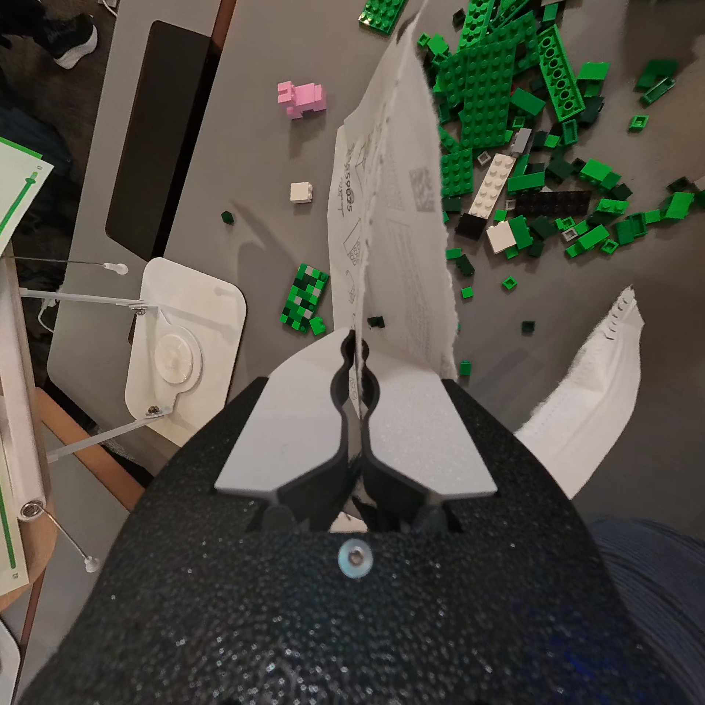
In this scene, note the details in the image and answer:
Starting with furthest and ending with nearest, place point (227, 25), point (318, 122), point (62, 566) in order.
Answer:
1. point (62, 566)
2. point (227, 25)
3. point (318, 122)

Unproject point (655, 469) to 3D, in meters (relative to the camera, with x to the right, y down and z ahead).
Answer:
(0.224, 0.086, 0.218)

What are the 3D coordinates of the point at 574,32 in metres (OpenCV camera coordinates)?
(0.158, -0.227, 0.210)

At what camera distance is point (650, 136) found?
202 mm

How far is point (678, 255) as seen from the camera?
7.98 inches

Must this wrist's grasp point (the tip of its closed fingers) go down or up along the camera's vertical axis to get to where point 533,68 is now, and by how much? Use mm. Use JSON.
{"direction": "up", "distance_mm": 203}

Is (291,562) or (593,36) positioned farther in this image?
(593,36)

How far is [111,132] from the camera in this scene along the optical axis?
1.252 feet

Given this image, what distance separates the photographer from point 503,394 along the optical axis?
0.25 metres

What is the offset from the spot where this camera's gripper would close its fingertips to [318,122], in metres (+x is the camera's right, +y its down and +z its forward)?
(-0.033, -0.212, 0.140)

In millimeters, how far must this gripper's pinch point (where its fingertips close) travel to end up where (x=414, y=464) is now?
84

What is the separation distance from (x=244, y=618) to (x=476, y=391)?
248mm

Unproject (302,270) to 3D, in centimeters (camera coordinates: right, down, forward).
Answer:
(-5.1, -8.3, 29.9)

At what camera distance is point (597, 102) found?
0.20 meters

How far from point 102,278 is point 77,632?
0.51m

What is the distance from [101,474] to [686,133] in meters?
0.67

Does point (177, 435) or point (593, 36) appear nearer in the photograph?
point (593, 36)

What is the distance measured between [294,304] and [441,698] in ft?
0.96

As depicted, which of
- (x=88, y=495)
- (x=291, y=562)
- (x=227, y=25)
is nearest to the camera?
(x=291, y=562)

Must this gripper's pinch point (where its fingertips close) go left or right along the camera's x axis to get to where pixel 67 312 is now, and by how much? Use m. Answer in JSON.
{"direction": "left", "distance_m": 0.437}

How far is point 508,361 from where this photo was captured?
0.25 m

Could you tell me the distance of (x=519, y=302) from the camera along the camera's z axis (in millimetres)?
240

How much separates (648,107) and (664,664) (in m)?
0.35

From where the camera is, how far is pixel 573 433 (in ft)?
0.43

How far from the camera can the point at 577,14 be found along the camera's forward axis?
0.21 m

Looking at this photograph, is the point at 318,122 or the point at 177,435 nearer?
the point at 318,122

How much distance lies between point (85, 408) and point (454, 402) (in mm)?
589
